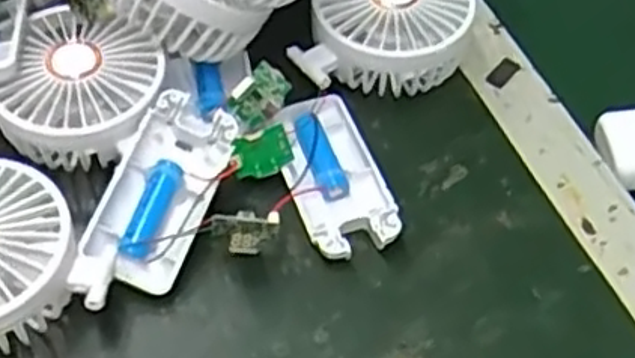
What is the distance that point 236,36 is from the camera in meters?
0.459

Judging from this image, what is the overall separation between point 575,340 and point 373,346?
0.302 ft

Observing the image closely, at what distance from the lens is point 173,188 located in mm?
421

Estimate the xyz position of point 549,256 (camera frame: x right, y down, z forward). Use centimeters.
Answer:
(11.3, 3.8, 43.2)

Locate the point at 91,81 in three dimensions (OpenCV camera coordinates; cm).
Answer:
(-11.2, -4.8, 43.8)

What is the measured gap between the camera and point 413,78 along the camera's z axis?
479 millimetres

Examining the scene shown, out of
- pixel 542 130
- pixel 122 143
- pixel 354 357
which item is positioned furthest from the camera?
pixel 542 130

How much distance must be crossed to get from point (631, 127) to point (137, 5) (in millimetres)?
267

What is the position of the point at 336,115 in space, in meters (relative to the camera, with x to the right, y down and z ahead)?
(0.010, -0.034, 0.471)

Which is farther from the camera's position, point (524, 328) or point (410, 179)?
point (410, 179)

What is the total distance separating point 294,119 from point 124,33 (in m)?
0.097

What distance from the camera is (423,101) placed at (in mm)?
494

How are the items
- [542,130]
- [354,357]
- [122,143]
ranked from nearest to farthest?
[354,357] < [122,143] < [542,130]

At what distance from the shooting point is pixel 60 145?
42.5 centimetres

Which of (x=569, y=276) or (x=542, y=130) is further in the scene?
(x=542, y=130)

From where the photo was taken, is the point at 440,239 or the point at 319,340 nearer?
the point at 319,340

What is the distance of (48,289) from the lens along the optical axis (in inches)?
14.69

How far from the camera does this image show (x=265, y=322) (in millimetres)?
403

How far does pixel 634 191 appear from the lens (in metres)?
0.477

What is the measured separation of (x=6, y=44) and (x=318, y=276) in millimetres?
187

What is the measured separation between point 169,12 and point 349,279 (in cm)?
15.6

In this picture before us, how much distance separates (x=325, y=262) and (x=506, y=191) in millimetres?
105

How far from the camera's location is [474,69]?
0.503 metres
